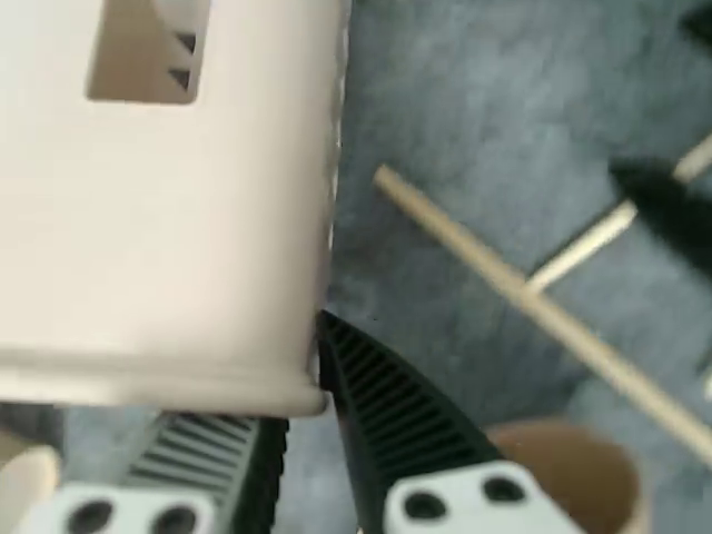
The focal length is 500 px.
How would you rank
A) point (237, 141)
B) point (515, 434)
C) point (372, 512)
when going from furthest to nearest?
1. point (515, 434)
2. point (237, 141)
3. point (372, 512)

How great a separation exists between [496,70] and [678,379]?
4.54 inches

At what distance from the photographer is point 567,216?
166 mm

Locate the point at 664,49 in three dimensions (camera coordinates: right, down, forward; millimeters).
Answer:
(99, -70, 161)

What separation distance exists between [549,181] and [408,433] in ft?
0.37

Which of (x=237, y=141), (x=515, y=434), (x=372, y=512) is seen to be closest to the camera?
(x=372, y=512)

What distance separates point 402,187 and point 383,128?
25 mm

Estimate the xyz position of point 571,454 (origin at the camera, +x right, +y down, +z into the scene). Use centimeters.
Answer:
(6.1, 5.2, 14.2)

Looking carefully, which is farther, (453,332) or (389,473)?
(453,332)

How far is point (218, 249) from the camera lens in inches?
3.91

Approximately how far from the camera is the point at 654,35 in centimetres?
16.2

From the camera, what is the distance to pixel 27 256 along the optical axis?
0.310ft

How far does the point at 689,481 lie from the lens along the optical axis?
0.501 feet

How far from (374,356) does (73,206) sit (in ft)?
0.22

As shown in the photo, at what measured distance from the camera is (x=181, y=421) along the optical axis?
0.09 metres

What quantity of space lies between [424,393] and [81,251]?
71 mm

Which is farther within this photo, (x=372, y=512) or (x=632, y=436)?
(x=632, y=436)

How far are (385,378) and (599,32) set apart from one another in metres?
0.14

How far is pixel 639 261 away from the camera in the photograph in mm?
160

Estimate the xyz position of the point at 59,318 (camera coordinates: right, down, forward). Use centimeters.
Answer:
(-5.4, 0.9, 9.3)

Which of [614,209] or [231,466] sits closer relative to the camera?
[231,466]

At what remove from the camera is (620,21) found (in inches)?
6.46

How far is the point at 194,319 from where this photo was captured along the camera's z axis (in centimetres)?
9.7
